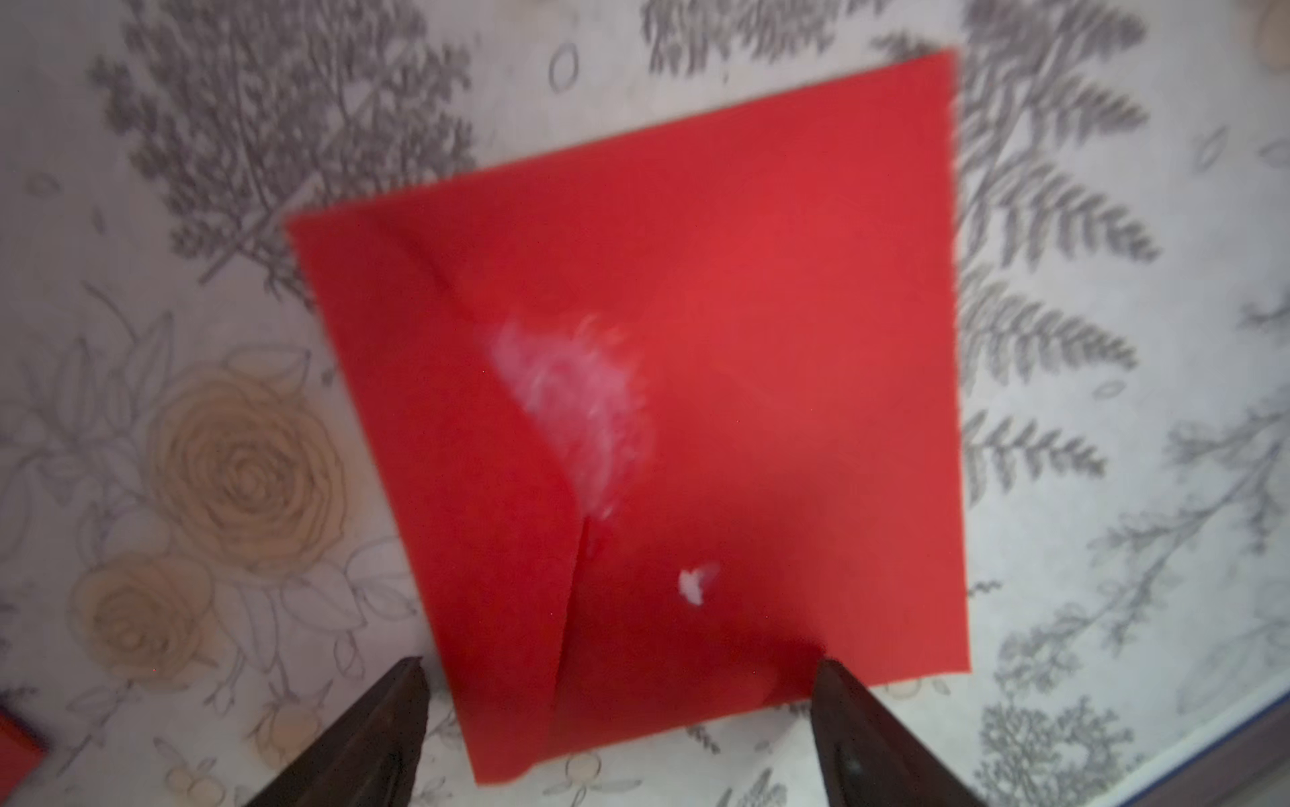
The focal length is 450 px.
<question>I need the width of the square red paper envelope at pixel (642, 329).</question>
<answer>Best guess: 106 mm.</answer>
